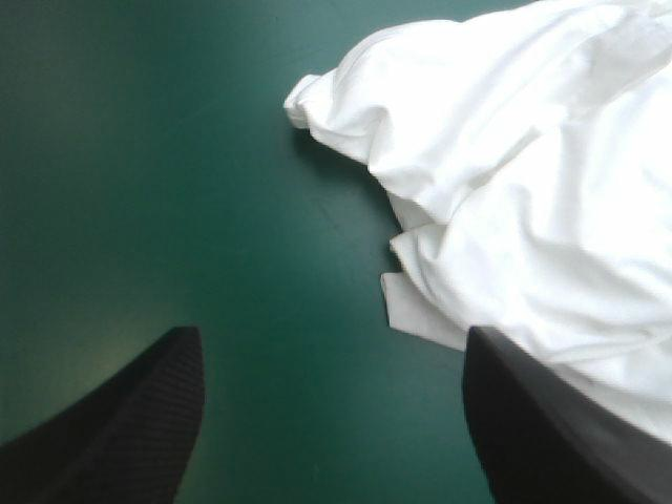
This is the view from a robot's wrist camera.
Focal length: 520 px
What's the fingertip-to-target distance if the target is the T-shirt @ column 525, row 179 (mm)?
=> About 196 mm.
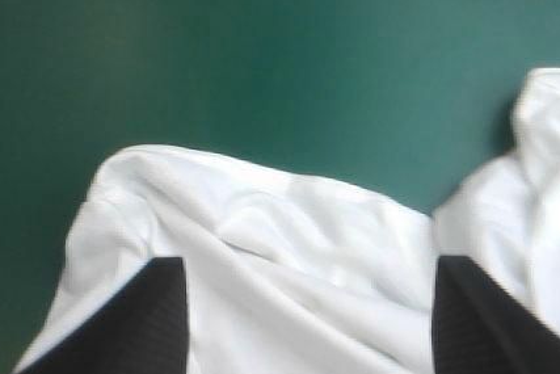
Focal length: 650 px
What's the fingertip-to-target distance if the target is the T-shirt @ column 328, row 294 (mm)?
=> About 208 mm.
